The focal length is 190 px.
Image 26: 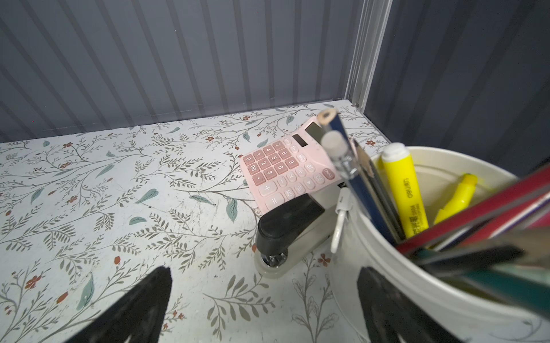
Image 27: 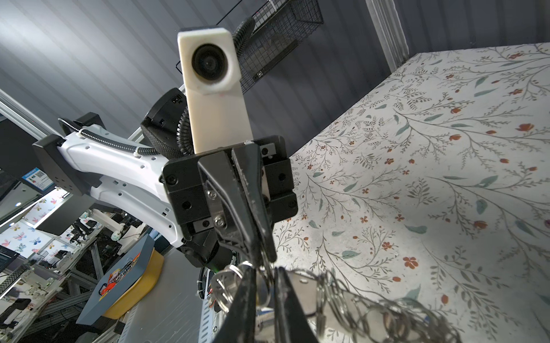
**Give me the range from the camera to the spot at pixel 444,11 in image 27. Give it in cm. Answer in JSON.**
{"result_cm": 48.1}

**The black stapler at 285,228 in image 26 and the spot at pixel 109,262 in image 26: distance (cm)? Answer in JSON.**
{"result_cm": 20.3}

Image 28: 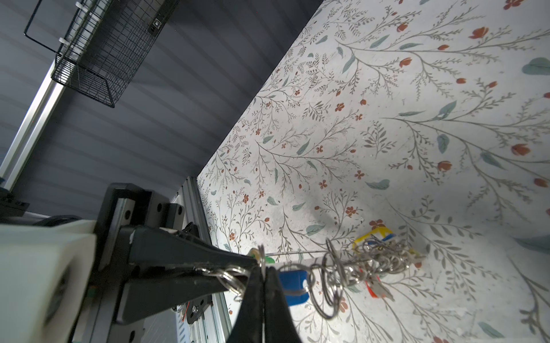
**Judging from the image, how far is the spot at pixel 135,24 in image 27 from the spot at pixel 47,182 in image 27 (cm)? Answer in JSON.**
{"result_cm": 60.3}

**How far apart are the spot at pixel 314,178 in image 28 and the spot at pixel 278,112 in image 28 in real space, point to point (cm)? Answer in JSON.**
{"result_cm": 20.2}

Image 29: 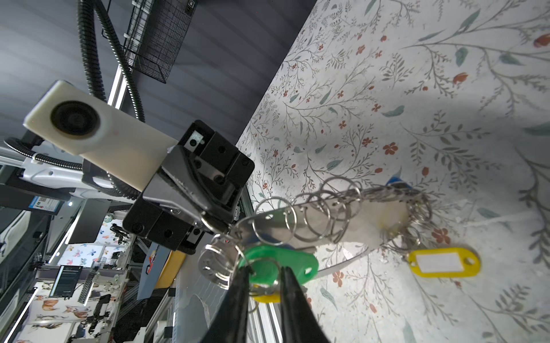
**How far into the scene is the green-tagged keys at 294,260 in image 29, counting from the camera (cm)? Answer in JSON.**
{"result_cm": 12.0}

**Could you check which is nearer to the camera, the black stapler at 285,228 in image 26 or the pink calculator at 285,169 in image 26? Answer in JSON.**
{"result": "black stapler"}

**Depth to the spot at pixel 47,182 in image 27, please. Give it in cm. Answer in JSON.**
{"result_cm": 67.2}

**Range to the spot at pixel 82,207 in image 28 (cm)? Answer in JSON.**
{"result_cm": 58.4}

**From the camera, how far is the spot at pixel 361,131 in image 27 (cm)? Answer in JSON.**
{"result_cm": 52.5}

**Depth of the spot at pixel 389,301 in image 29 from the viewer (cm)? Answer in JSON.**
{"result_cm": 19.9}

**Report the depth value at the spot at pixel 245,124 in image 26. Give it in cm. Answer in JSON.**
{"result_cm": 39.7}

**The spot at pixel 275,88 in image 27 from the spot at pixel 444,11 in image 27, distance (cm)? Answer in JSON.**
{"result_cm": 46.4}

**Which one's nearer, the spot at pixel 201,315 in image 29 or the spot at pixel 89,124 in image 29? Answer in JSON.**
{"result": "spot at pixel 89,124 in image 29"}

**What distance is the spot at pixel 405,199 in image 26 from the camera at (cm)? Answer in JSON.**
{"result_cm": 12.4}

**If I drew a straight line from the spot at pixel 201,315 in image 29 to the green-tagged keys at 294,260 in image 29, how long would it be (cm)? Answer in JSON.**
{"result_cm": 53.4}

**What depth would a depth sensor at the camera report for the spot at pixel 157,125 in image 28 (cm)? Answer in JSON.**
{"result_cm": 56.2}

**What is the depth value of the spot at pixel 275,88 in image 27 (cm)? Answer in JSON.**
{"result_cm": 65.5}

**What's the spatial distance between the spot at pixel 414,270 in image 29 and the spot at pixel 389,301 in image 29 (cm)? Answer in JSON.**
{"result_cm": 4.1}

